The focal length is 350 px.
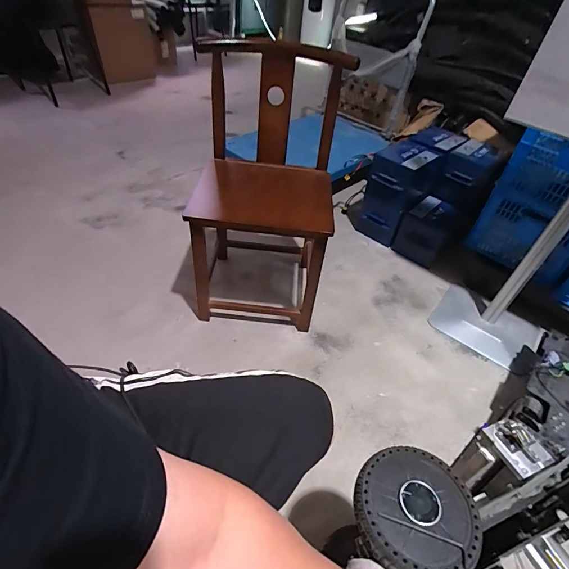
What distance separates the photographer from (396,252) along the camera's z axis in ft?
5.318

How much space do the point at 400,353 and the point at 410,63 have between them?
1.535 m

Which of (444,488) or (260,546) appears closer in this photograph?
(260,546)

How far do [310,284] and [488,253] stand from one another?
77.5 centimetres

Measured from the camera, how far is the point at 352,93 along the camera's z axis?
246.3cm

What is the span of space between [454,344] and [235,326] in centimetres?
76.1

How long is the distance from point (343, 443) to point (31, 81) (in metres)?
2.629

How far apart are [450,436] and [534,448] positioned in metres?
0.385

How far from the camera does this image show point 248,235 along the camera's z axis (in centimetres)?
139.3

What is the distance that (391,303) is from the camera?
4.434 ft

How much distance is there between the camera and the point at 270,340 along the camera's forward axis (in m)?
1.171

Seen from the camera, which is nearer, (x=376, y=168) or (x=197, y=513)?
(x=197, y=513)

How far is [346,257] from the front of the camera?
5.045ft

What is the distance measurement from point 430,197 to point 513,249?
0.436 metres

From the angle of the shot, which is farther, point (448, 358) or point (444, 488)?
point (448, 358)

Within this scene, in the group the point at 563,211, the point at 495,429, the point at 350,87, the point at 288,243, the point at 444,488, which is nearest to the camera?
the point at 444,488

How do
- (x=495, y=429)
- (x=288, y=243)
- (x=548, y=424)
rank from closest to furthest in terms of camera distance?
(x=495, y=429) → (x=548, y=424) → (x=288, y=243)

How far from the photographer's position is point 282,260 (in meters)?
1.463

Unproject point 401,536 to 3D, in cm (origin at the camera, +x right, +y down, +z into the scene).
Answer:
(14.9, 32.3, 45.4)

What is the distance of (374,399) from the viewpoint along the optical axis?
1047 millimetres

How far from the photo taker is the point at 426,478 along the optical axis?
511 millimetres

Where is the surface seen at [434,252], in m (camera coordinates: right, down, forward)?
(0.641, -0.138, 1.511)

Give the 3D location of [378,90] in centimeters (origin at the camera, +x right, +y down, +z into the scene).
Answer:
(61.8, -128.1, 233.8)
